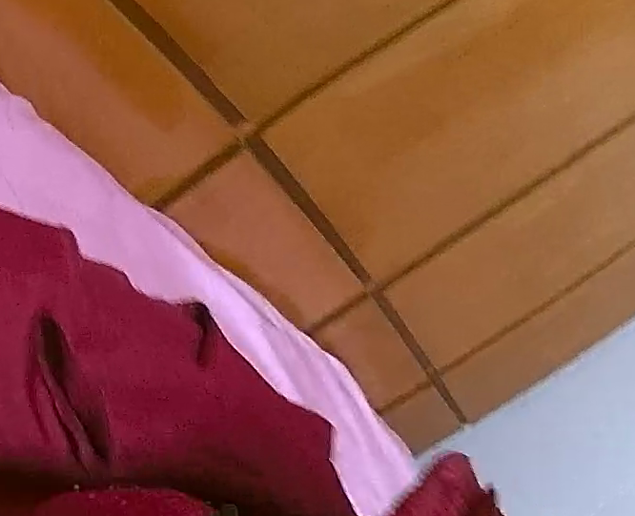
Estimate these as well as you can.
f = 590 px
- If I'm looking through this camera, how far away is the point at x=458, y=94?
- approx. 744 millimetres
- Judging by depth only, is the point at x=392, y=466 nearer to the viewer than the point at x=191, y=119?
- no
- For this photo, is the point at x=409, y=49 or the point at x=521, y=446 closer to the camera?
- the point at x=409, y=49
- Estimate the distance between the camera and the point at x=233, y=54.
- approx. 596 millimetres
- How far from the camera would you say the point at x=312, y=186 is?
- approx. 761 millimetres
